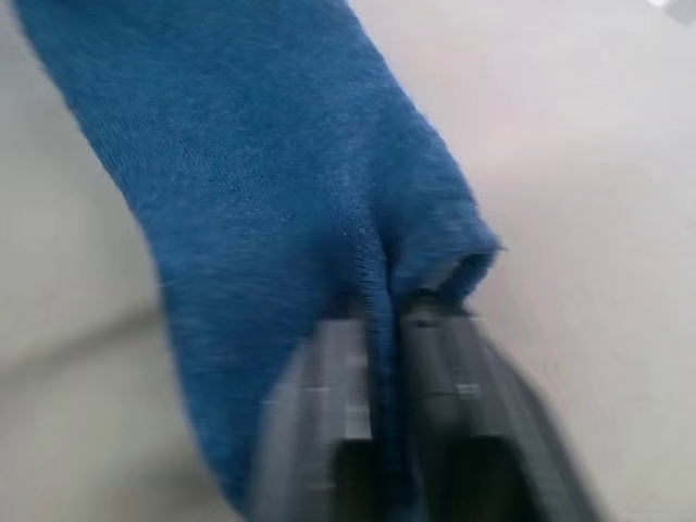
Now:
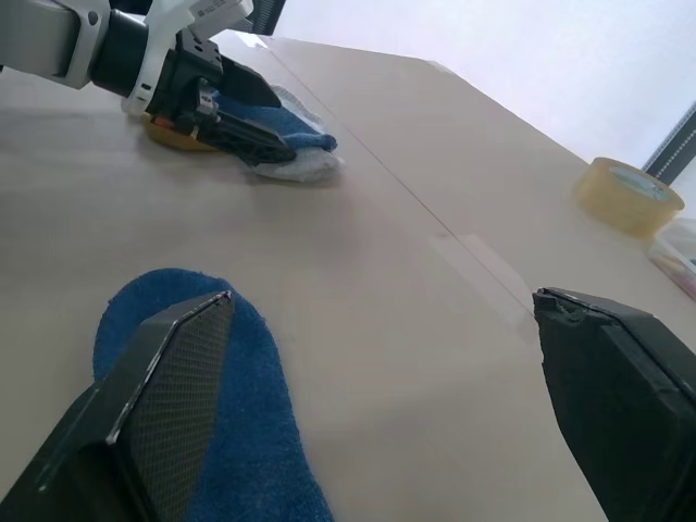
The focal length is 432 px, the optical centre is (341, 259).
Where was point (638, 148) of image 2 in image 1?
out of view
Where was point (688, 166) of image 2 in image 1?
out of view
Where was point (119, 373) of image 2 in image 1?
on the gripper
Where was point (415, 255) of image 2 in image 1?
out of view
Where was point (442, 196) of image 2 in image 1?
out of view
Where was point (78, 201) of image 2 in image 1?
out of view
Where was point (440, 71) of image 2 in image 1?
out of view
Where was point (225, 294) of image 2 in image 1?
on the gripper
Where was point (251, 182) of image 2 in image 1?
out of view
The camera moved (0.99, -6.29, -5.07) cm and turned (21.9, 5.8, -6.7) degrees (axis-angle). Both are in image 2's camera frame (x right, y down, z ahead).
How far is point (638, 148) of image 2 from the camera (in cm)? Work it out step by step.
Same point in image 1: out of view, so can't triangulate
Estimated depth ≈ 79.0 cm
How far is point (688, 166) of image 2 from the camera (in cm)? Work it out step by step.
Same point in image 1: out of view, so can't triangulate
Estimated depth ≈ 74.5 cm
